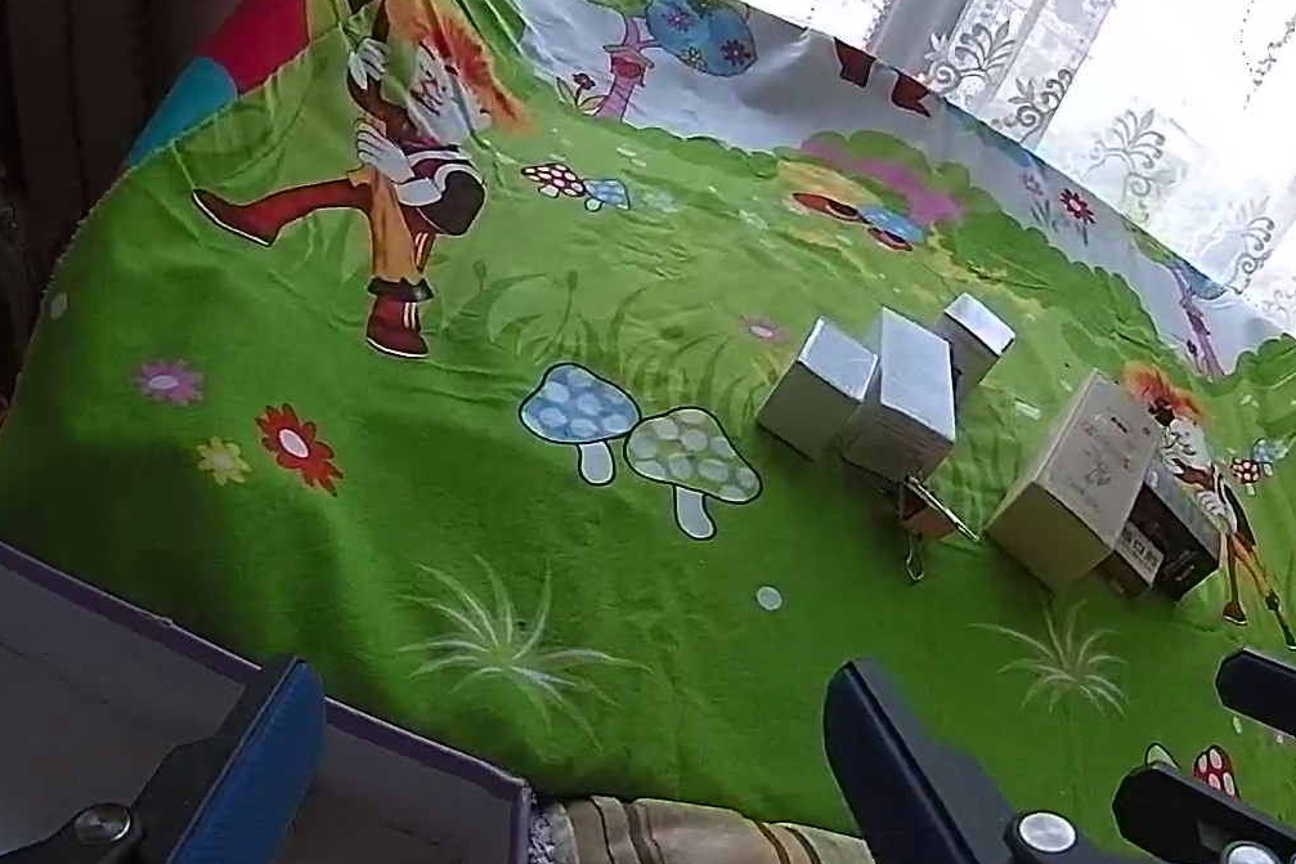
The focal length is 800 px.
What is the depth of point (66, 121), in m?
0.52
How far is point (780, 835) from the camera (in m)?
0.21
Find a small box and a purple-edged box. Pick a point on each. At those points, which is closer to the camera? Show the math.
Small box: at (830, 371), depth ≈ 31.9 cm
Purple-edged box: at (8, 720), depth ≈ 26.9 cm
Comparison: 26.9 < 31.9
Answer: purple-edged box
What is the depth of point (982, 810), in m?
0.07
